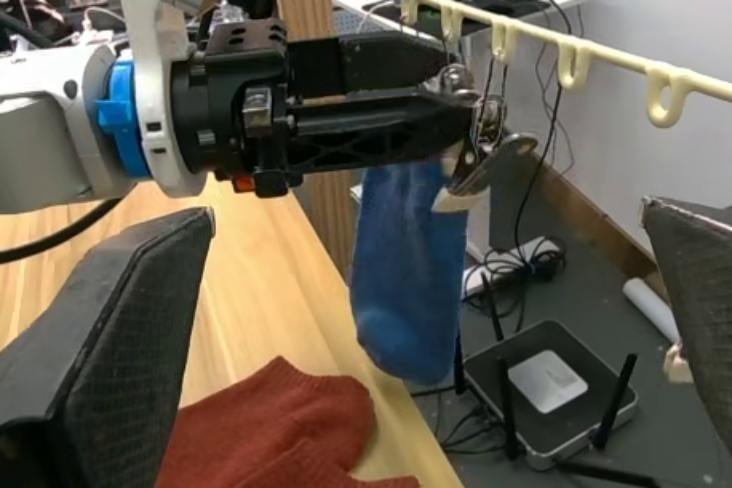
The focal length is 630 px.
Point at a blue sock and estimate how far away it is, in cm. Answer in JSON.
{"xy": [409, 247], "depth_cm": 33.3}
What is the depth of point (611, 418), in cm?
99.9
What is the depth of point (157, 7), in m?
0.213
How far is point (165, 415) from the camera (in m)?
0.082
